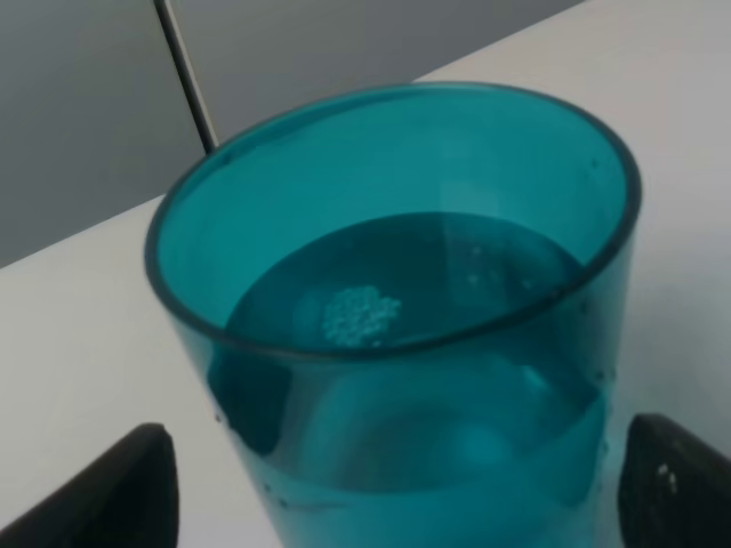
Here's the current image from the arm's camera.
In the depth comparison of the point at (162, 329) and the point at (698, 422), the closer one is the point at (698, 422).
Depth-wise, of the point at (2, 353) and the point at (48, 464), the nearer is the point at (48, 464).
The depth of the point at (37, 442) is 202 mm.
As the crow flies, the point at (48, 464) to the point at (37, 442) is 11 mm.
